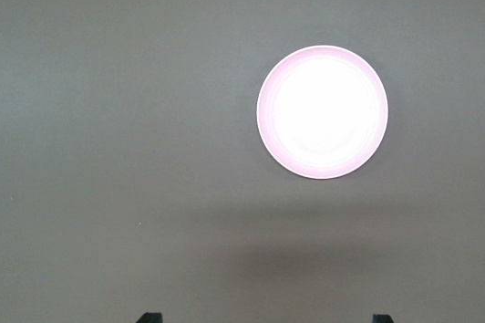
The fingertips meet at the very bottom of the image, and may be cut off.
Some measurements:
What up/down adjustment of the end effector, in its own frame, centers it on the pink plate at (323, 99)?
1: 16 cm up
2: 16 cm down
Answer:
1
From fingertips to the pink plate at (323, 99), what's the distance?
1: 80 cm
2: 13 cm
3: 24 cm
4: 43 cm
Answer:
4
